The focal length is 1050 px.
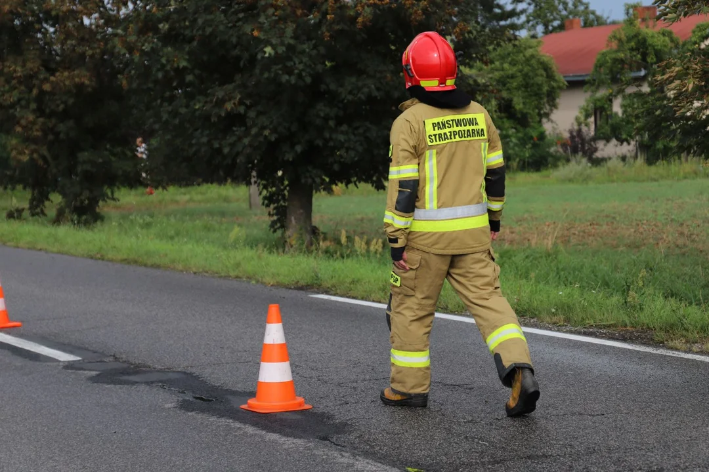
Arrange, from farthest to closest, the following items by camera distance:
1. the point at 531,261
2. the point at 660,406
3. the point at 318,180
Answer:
the point at 318,180
the point at 531,261
the point at 660,406

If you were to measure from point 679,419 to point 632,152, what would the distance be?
38.3 m

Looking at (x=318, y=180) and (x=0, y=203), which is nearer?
(x=318, y=180)

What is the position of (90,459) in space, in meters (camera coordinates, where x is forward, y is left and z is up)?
(5.04, 1.26, -1.07)

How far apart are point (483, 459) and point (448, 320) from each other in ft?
13.6

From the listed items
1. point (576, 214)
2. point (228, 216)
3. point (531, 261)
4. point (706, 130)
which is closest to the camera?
point (706, 130)

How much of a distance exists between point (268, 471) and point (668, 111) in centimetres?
659

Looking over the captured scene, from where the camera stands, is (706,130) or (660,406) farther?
(706,130)

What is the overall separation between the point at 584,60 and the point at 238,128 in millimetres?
37423

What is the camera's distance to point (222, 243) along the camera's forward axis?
16.6m

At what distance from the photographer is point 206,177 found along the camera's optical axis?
15820mm

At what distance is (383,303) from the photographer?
33.0 ft

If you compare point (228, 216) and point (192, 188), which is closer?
point (228, 216)

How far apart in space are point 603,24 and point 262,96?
59684 mm

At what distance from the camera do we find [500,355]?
18.1 ft

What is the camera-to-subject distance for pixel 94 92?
73.6ft

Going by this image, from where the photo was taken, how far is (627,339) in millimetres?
7914

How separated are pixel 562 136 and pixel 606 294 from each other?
3741 centimetres

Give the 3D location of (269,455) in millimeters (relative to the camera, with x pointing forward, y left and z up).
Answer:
(5016, 406, -1048)

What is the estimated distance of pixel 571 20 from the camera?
60812 mm

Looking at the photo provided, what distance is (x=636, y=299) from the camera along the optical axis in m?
8.75

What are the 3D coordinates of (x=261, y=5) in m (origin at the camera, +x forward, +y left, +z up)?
(13.62, 1.20, 2.99)

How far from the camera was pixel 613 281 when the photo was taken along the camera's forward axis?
34.2 feet
